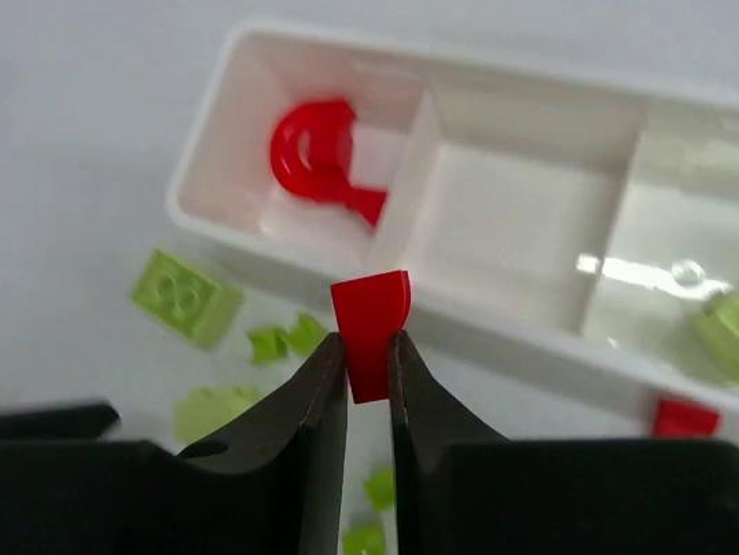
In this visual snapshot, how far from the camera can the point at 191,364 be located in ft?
0.948

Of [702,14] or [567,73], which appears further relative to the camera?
[702,14]

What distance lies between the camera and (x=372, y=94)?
248 mm

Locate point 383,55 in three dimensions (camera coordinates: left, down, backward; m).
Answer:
(-0.006, -0.089, -0.217)

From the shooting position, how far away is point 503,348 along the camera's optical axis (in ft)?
0.785

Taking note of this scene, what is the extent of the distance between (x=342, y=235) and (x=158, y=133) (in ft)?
0.459

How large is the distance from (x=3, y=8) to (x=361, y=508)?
0.417 m

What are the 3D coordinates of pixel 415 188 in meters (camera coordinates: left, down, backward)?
(-0.021, -0.040, -0.245)

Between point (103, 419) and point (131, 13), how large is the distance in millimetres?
262

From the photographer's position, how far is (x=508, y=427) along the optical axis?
23.3cm

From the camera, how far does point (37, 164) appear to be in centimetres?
35.2

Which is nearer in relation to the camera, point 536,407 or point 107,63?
point 536,407

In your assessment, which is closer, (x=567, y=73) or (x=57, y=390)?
(x=567, y=73)

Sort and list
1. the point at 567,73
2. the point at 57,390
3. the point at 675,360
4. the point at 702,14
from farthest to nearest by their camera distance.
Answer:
the point at 57,390 > the point at 702,14 > the point at 675,360 > the point at 567,73

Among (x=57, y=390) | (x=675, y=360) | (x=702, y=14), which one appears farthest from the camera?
(x=57, y=390)

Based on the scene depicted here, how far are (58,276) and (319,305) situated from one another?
0.172 m

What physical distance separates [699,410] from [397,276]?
139 millimetres

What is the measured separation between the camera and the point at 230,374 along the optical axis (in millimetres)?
281

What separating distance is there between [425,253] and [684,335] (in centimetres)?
11.5

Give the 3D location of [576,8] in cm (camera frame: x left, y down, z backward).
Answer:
(-9.9, -12.9, -25.5)

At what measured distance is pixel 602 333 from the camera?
224 millimetres

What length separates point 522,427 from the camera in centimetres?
23.1

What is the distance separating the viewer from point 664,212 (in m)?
0.224
